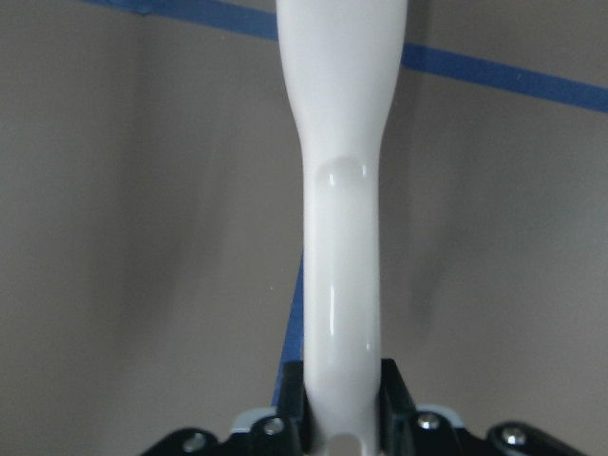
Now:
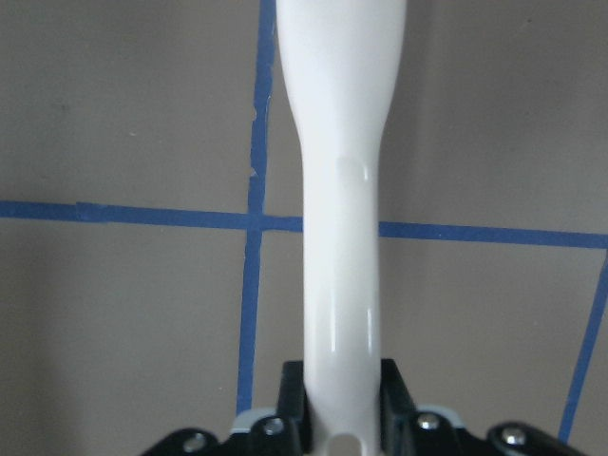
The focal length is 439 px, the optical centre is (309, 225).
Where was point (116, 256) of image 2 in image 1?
[153, 71]
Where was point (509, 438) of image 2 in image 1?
on the gripper
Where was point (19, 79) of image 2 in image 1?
out of view
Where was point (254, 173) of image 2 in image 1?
out of view
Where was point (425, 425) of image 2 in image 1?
on the gripper
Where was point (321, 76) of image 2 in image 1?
moved
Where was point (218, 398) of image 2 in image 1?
[267, 302]
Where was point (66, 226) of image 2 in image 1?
[89, 13]
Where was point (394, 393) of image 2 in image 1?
on the gripper
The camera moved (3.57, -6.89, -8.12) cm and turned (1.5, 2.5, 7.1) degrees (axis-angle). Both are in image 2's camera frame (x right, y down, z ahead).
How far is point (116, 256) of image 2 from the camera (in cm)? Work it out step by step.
Match in image 1: (153, 71)
Lens distortion: small
Without the rotation = (153, 71) rotated by (-1.5, -2.5, -7.1) degrees = (115, 103)
Shift in y = 103 − 256 = -153 px
Pixels from centre = 103 − 225 = -122 px
Depth = (focal length × move down − pixels from centre × move ahead) ÷ shift = (439 × (-6.89) − (-122) × (-8.12)) ÷ (-153) = (-3024.71 − 990.64) ÷ (-153) = -4015.35 ÷ (-153) = 26.2 cm
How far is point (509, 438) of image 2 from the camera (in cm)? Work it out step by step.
Match in image 1: it moves with the camera, so can't triangulate
Depth ≈ 10.4 cm
